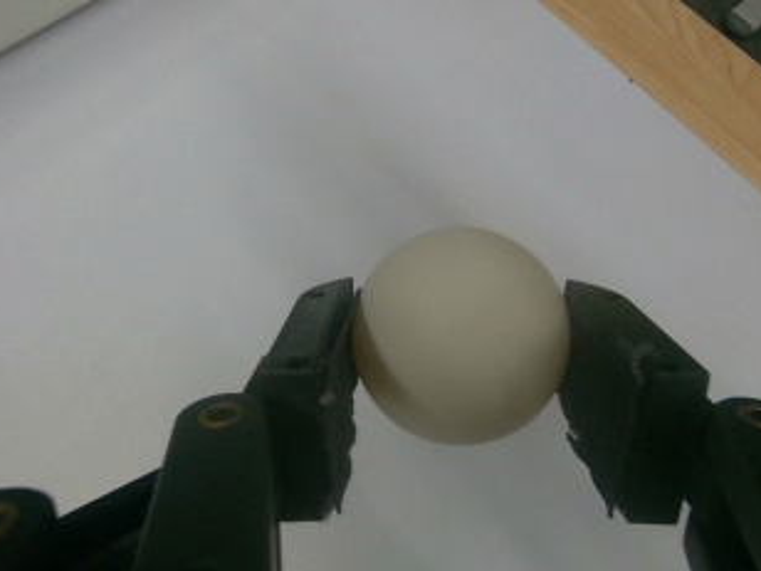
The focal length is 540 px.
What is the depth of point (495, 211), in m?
0.261
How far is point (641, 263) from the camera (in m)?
0.261
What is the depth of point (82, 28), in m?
0.268
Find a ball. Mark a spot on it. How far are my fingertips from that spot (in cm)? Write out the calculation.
Where the fingertips would meet: pixel (446, 337), depth ≈ 11.2 cm
Ball: pixel (458, 334), depth ≈ 8.9 cm
Ahead = object depth − fingertip depth = 8.9 − 11.2 = -2.3 cm
Right of the fingertips ≈ 0.0 cm
Down from the fingertips ≈ -0.2 cm
Straight-line distance = √(ahead² + right² + down²) = √((-2.3)² + 0.0² + (-0.2)²) = 2.3 cm
